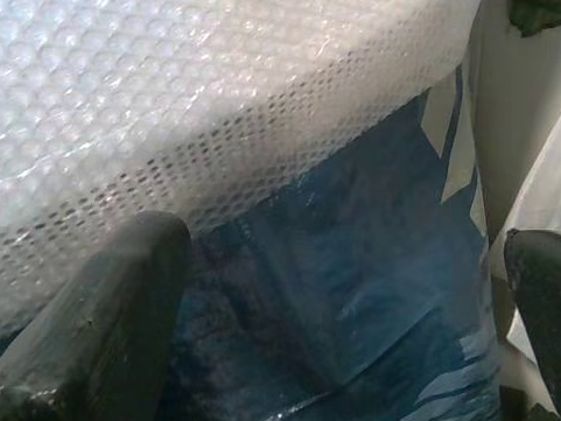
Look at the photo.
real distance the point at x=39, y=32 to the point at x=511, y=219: 0.531 m
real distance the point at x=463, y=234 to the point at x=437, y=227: 0.044 m
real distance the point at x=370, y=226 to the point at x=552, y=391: 0.301 m
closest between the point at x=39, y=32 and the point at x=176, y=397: the point at x=39, y=32
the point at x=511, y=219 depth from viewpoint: 0.551 m
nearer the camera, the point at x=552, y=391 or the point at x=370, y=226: the point at x=552, y=391
